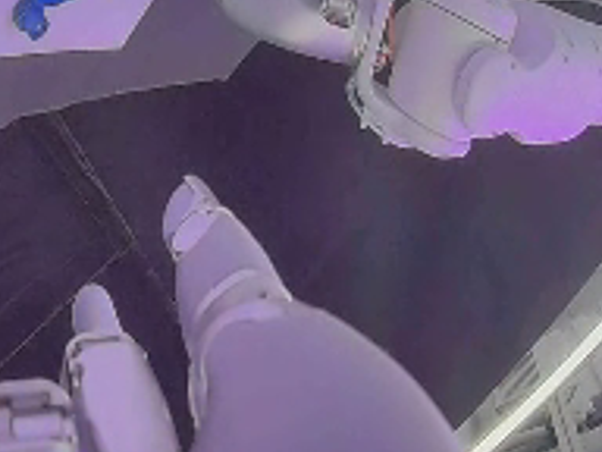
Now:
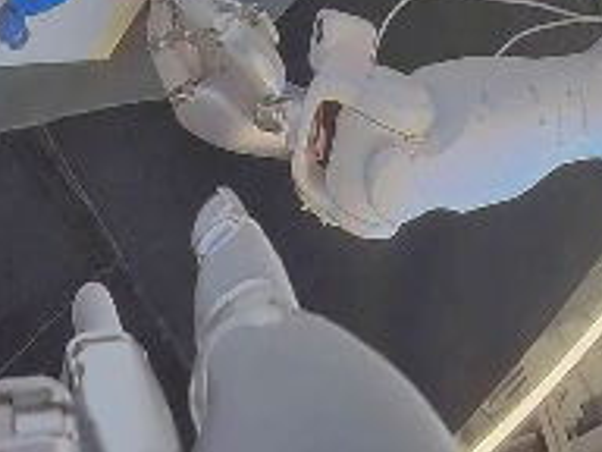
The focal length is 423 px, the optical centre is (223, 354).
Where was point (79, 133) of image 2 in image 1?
[93, 119]
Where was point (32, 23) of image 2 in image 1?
[51, 14]
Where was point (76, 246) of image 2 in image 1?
[89, 230]
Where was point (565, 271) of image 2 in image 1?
[576, 262]
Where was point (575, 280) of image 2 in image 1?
[585, 272]
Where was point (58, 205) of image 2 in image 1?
[72, 190]
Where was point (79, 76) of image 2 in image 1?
[95, 65]
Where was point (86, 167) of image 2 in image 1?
[100, 153]
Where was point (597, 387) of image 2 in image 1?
out of view
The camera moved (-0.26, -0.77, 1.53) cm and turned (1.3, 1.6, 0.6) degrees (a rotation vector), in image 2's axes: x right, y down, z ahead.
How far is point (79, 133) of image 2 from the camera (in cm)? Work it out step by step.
In image 1: (93, 119)
Lens distortion: too large to triangulate
Depth by eye ≈ 83.0 cm
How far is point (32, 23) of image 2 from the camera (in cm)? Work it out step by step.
In image 1: (51, 14)
Lens distortion: too large to triangulate
Depth by eye ≈ 26.0 cm
